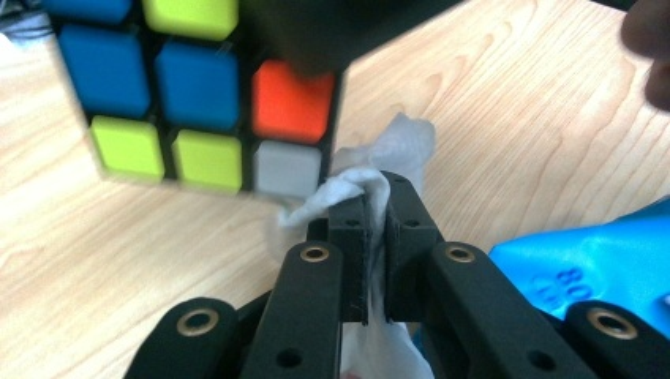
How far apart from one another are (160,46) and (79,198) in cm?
16.0

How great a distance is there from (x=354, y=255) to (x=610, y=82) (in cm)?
28.9

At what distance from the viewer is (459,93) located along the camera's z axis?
0.245 metres

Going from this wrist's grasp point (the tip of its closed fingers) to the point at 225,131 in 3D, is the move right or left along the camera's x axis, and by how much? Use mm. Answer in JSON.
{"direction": "left", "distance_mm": 33}

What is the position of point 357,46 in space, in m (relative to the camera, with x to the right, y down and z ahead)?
(0.004, -0.023, 0.054)

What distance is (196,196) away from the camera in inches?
7.21

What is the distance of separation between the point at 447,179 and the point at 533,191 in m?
0.048

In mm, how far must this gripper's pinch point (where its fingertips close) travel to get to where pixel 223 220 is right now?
90

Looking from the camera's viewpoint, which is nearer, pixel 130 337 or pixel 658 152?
pixel 130 337

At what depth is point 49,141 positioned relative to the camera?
0.673ft

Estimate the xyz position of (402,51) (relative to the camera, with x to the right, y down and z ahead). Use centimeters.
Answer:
(5.4, -11.2, 27.6)

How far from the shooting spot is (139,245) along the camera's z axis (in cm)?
16.5

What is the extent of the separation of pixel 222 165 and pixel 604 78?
12.11 inches

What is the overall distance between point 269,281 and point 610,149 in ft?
0.728

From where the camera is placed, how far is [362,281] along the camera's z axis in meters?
0.080

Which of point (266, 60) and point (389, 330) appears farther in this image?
point (389, 330)

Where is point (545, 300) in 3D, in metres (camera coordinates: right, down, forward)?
(0.052, 0.027, 0.084)

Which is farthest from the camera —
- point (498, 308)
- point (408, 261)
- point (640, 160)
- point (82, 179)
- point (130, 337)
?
point (640, 160)

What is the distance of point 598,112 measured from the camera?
235mm

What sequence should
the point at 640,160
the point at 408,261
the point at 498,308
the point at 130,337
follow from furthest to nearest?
the point at 640,160 > the point at 130,337 > the point at 408,261 > the point at 498,308

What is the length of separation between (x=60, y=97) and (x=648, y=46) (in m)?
0.305

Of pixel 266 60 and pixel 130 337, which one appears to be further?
pixel 130 337

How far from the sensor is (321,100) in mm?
67

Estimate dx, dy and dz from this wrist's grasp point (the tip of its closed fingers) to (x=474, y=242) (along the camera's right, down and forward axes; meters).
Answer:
(0.060, 0.019, 0.057)

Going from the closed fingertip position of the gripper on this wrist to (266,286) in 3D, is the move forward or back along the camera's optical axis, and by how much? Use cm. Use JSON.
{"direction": "forward", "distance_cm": 4.0}

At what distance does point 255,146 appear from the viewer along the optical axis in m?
0.075

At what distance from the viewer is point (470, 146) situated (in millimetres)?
212
